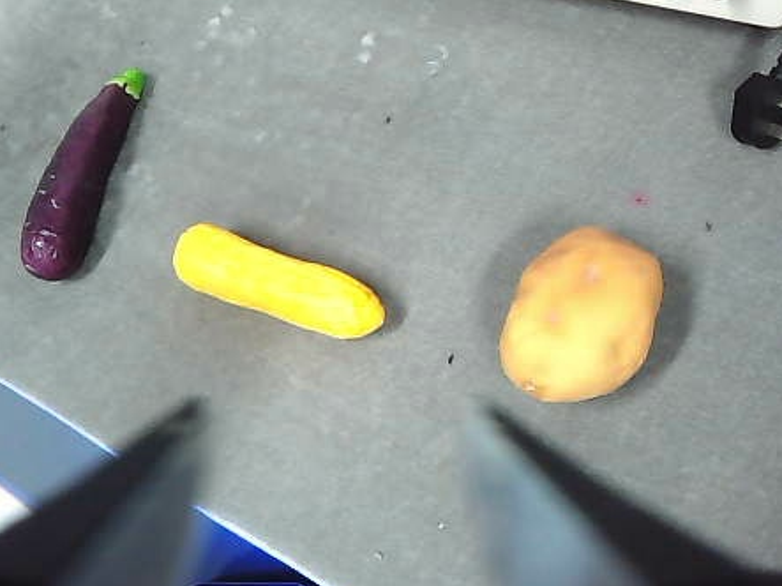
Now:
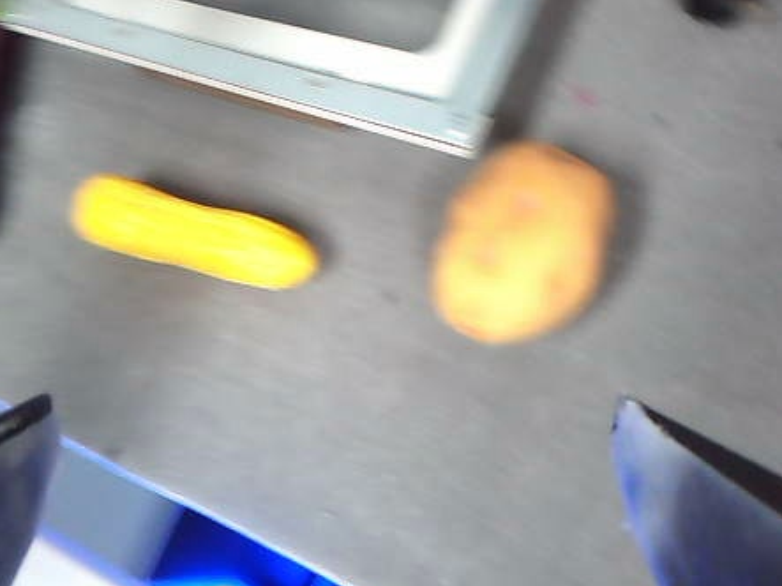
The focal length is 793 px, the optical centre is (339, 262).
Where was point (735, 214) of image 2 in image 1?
[774, 312]
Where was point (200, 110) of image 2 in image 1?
[290, 180]
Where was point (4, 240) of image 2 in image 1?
[96, 277]
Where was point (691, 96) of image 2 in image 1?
[736, 207]
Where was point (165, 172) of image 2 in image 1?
[254, 229]
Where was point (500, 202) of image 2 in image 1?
[567, 273]
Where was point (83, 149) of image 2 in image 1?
[179, 204]
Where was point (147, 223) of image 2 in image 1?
[238, 268]
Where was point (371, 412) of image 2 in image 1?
[426, 461]
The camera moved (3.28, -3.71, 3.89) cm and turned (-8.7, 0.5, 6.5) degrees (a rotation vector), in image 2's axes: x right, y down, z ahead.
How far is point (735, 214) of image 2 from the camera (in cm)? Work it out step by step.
Same point in image 1: (774, 312)
Lens distortion: small
Without the rotation = (774, 312) rotated by (8.7, -0.5, -6.5) degrees = (764, 142)
Parallax in y = 142 - 214 = -72 px
Pixels from centre = 142 - 262 = -120 px
Depth = (focal length * move down - pixels from centre * move ahead) / parallax = (793 * (-3.71) - (-120) * 3.89) / (-72) = (-2942.03 - (-466.8)) / (-72) = -2475.23 / (-72) = 34.4 cm
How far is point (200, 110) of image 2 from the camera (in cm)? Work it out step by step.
Same point in image 1: (290, 180)
Lens distortion: small
Without the rotation = (290, 180) rotated by (8.7, -0.5, -6.5) degrees = (265, 62)
Parallax in x = 265 - 200 = 65 px
Pixels from centre = 265 - 339 = -74 px
Depth = (focal length * move right - pixels from centre * move ahead) / parallax = (793 * 3.28 - (-74) * 3.89) / 65 = (2601.04 - (-287.86)) / 65 = 2888.9 / 65 = 44.4 cm
